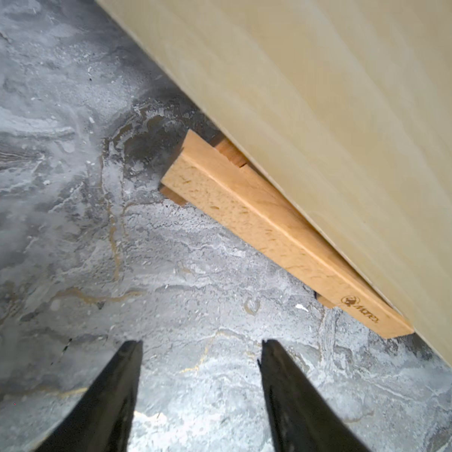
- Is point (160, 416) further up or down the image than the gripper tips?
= down
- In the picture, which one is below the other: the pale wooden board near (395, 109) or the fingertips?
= the fingertips
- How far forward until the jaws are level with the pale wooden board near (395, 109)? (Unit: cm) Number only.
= 3.7
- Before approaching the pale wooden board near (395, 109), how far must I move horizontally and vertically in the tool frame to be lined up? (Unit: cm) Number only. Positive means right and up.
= [+7.1, +7.8]
